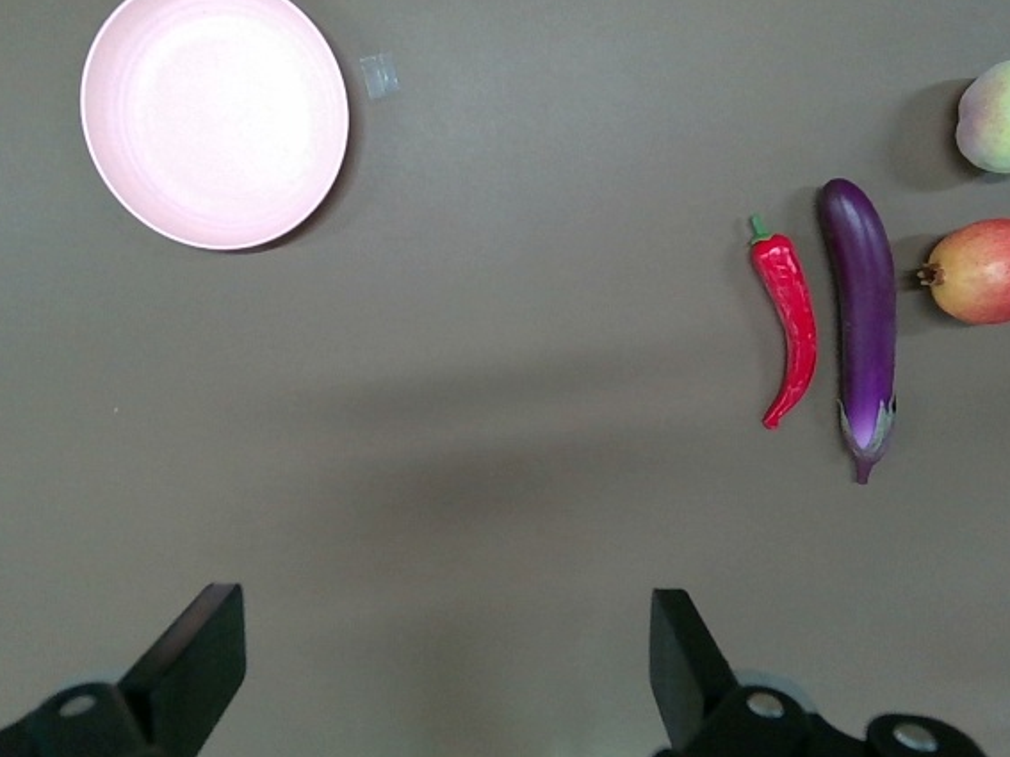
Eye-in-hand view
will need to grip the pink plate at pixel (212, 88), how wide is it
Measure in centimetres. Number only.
19.8
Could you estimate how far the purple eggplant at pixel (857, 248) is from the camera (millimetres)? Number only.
518
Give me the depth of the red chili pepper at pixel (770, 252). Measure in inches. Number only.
21.0
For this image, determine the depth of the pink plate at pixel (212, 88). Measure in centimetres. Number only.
51.8
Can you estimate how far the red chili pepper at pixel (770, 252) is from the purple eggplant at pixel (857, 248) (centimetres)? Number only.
6.2
